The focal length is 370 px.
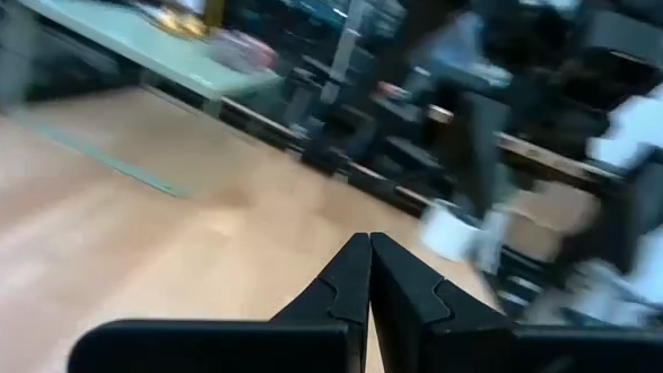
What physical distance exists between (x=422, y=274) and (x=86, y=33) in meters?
0.43

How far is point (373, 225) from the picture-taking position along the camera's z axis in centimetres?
63.4

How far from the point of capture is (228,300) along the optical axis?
0.32 m

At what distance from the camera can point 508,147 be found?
0.25 m

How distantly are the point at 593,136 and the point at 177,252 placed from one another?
13.90 inches

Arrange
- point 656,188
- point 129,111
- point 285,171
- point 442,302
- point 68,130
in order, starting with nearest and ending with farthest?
point 442,302 < point 656,188 < point 68,130 < point 129,111 < point 285,171

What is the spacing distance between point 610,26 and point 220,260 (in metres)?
0.36

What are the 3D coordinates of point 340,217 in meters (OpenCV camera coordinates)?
(0.015, 0.050, 0.597)

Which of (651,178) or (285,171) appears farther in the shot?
(285,171)

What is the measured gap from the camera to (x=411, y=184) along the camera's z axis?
31.89 inches

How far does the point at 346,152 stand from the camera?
0.77 m

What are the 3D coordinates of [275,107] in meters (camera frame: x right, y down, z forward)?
(-0.125, -0.173, 0.806)

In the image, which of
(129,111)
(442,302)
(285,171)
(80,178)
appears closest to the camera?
(442,302)

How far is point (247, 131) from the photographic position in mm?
743

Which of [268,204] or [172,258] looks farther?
[268,204]

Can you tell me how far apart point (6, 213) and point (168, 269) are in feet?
0.43

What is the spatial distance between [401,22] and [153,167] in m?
0.44

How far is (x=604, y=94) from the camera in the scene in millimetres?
237

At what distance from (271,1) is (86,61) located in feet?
3.29

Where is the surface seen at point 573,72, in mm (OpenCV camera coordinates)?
(158, -74, 235)

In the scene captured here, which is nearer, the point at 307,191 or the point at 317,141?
the point at 307,191

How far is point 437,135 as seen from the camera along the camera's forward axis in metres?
0.26

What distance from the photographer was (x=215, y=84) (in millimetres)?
393
